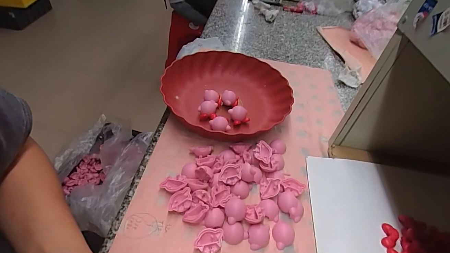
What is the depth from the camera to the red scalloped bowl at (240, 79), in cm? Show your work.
Opposite edges: (159, 90), (292, 90)
Actual size across the view ≈ 27.0 cm
Size in the image = 292 − 159 = 133 px
Focal length ≈ 240 px
Depth = focal length × actual size / size in the image = 240 × 27.0 / 133 = 48.7 cm
